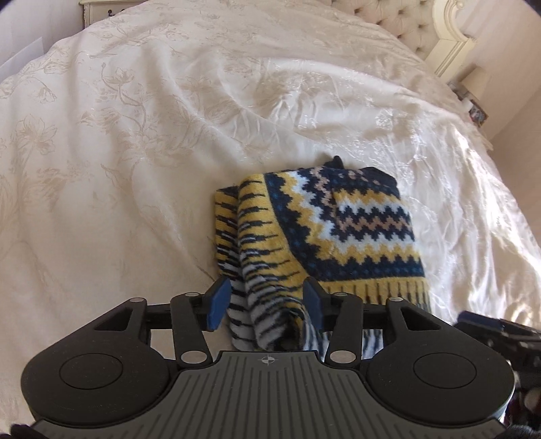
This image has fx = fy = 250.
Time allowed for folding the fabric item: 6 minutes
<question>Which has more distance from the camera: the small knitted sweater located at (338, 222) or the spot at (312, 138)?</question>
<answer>spot at (312, 138)</answer>
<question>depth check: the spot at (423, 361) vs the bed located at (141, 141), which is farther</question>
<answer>bed located at (141, 141)</answer>
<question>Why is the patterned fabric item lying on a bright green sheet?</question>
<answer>The sheet under the patterned fabric item is white, not green.</answer>
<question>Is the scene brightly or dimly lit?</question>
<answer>Brightly lit</answer>
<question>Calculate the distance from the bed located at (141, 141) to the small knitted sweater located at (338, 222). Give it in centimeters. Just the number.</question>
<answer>22</answer>
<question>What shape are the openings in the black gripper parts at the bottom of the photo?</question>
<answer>Round</answer>
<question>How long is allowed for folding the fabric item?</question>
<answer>6 minutes</answer>
